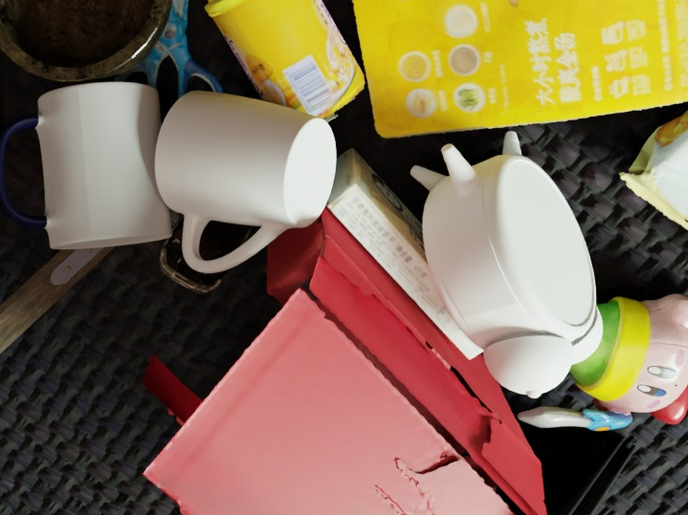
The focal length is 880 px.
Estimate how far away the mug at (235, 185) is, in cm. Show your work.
Edge pixels: (221, 93), (221, 273)
Real span ≈ 11.2 cm
Span in the image = 273 - 93 = 180 px
Depth = focal length · real span / span in the image = 880 · 11.2 / 180 = 54.8 cm
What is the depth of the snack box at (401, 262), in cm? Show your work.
Edge pixels: (334, 186), (482, 352)
Real span ≈ 15.4 cm
Span in the image = √((482 - 334)² + (352 - 186)²) = 222 px
Depth = focal length · real span / span in the image = 880 · 15.4 / 222 = 61.0 cm
